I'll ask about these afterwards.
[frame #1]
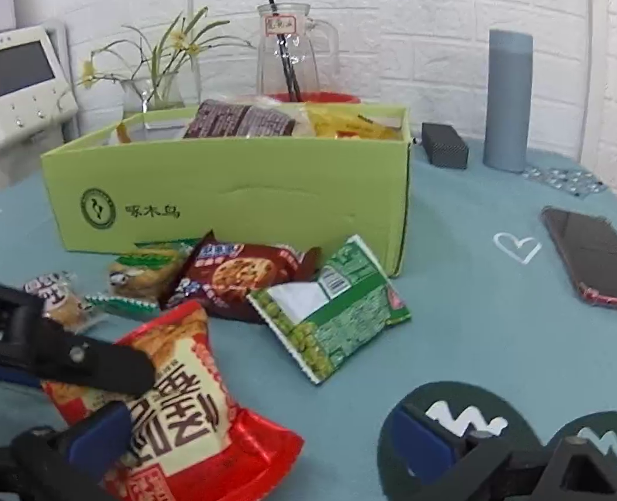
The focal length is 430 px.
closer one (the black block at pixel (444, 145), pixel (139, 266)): Pixel (139, 266).
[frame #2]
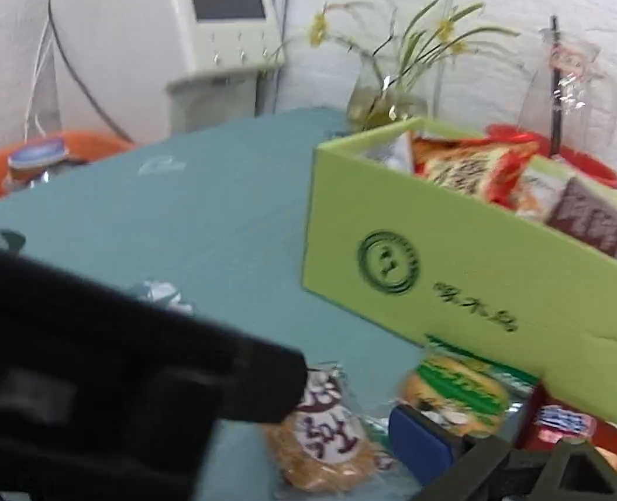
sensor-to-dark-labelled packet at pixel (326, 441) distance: 144 millimeters.
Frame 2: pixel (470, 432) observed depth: 162 millimeters.
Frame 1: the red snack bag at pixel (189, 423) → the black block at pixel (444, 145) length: 472 millimeters.
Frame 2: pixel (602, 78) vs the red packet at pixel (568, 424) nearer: The red packet at pixel (568, 424).
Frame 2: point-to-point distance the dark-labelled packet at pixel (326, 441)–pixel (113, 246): 222 millimeters.
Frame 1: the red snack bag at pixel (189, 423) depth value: 136 millimeters.
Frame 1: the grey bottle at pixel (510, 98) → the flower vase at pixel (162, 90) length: 509 millimeters.
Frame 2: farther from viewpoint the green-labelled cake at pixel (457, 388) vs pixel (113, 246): Pixel (113, 246).
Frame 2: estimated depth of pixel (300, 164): 467 millimeters.
